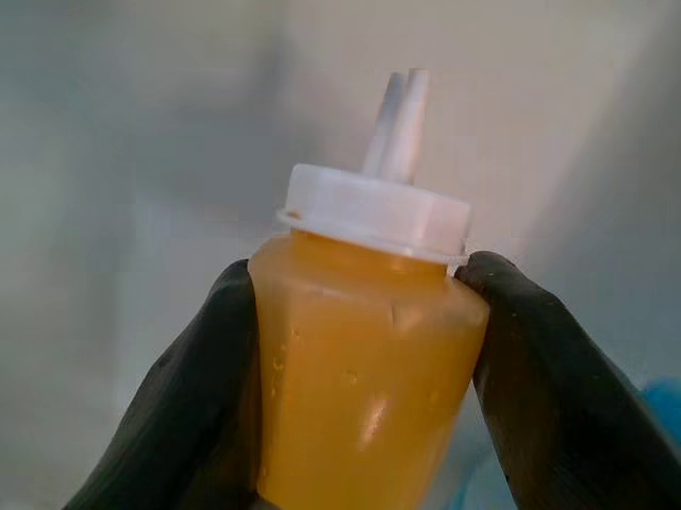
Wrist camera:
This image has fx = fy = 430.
- Estimate the camera's range to pixel (258, 486).
- 0.074m
- What depth would a depth sensor at the camera report for pixel (235, 311)?
- 0.068m
- Work out how far pixel (352, 339) is from the camera's viewpoint.
- 0.064m
- Taking depth into account, what's the distance between pixel (235, 311) and pixel (446, 220)?
- 0.036m
- Camera-to-pixel (301, 183) range?
- 0.071m
